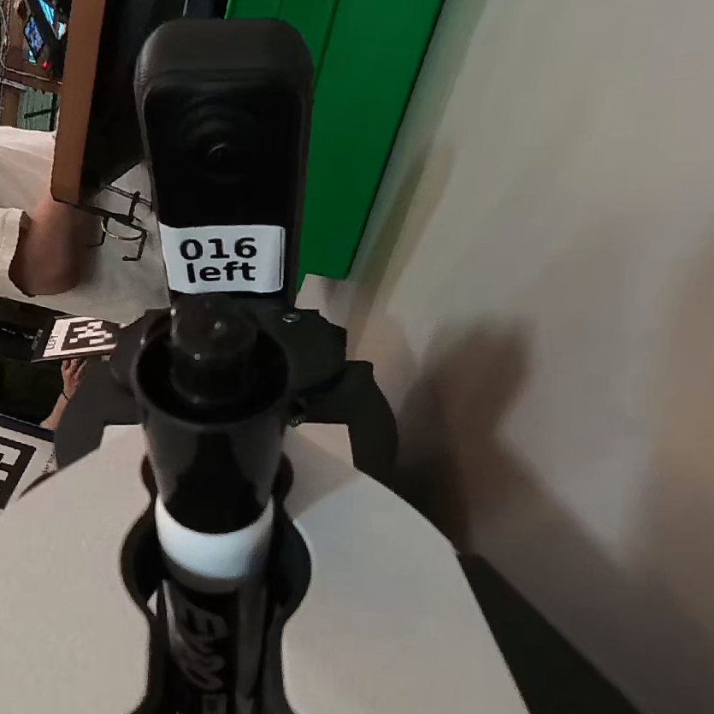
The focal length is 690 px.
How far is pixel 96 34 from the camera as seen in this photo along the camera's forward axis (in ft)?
2.265

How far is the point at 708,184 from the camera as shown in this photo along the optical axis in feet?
0.452

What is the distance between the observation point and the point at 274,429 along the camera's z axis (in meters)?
0.082

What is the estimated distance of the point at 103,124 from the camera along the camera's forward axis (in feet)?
2.519

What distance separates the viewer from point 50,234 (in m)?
0.865

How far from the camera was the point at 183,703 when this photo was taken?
0.383 ft

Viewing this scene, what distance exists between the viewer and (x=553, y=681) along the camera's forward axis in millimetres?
78

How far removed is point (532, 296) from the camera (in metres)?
0.187
